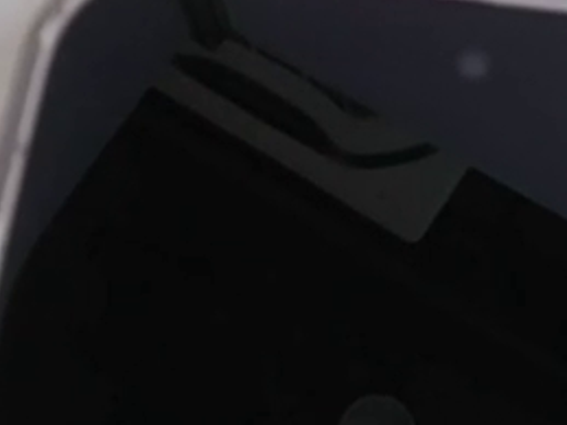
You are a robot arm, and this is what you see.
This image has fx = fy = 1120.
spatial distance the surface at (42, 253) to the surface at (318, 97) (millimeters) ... 33
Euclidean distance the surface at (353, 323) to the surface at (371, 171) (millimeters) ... 16
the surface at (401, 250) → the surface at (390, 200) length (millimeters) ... 5
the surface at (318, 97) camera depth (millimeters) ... 116
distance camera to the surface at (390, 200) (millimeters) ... 112
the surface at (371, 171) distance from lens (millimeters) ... 113
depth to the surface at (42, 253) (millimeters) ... 112
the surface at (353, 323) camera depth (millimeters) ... 107
